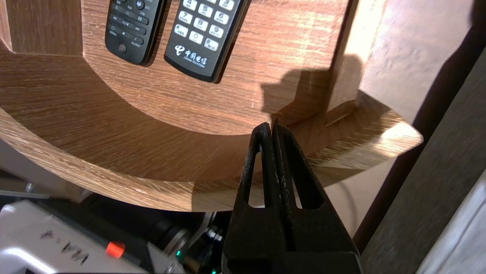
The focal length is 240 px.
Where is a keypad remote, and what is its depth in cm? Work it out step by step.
Position in the image: (208, 18)
Endpoints: (175, 21), (231, 42)
Apparent size = √((231 - 175)² + (42 - 21)²) = 60 px
Actual size ≈ 5.0 cm
Depth = focal length × actual size / apparent size = 240 × 5.0 / 60 = 20.0 cm
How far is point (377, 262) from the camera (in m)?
0.451
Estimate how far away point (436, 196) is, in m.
0.381
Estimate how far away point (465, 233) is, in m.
0.298
